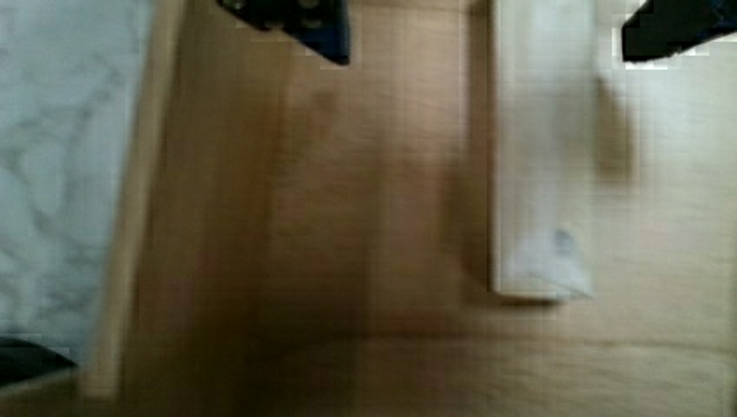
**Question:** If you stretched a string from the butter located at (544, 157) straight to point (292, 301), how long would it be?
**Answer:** My estimate is 10.7 cm.

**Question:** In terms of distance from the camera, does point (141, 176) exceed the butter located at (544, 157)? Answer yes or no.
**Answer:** No.

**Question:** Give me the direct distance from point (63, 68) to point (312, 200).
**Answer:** Roughly 15.6 cm.

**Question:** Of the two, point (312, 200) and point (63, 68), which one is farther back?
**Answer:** Point (63, 68), it's more distant.

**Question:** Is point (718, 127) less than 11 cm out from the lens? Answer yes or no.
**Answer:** No.

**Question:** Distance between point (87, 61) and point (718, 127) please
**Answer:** My estimate is 27.8 cm.

